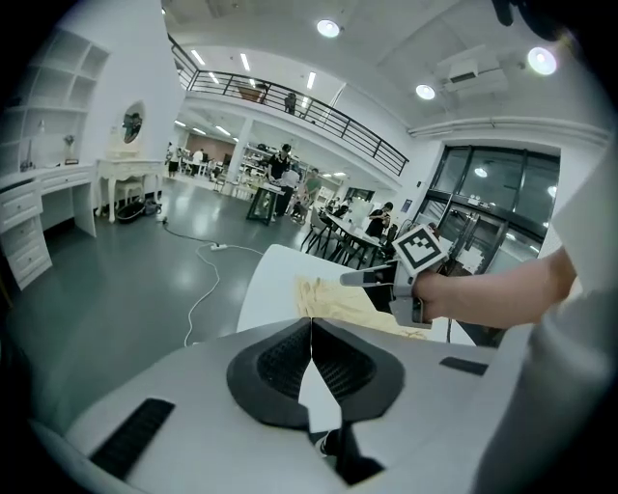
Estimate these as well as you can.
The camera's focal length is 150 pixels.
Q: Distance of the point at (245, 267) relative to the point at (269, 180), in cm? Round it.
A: 219 centimeters
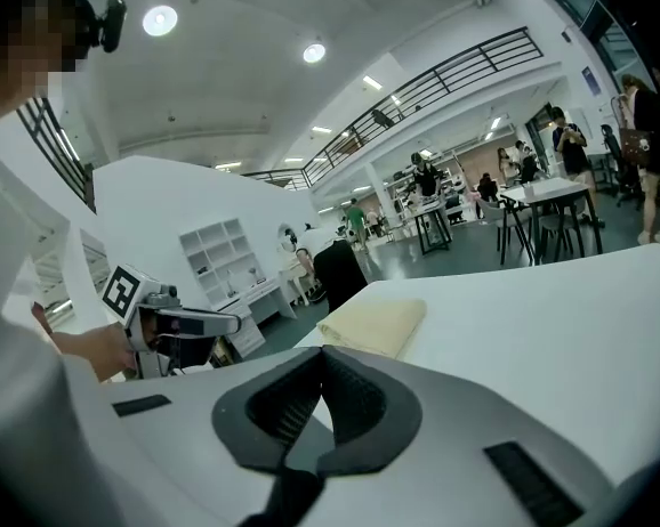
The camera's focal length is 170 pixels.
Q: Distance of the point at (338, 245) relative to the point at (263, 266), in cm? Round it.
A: 194 centimeters
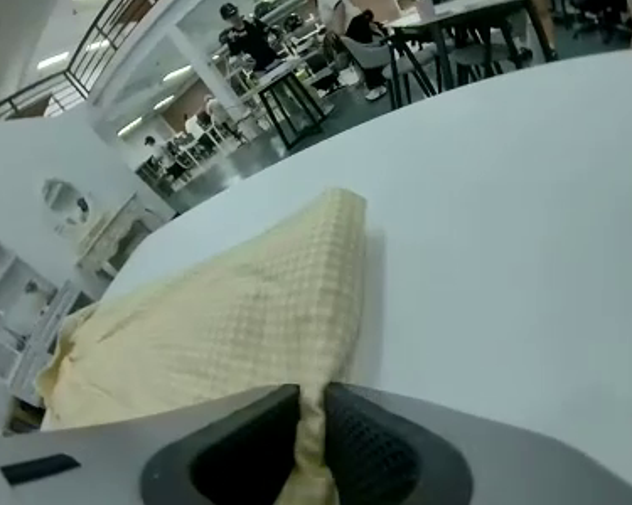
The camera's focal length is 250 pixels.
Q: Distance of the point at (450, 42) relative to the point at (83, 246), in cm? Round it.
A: 384 centimeters
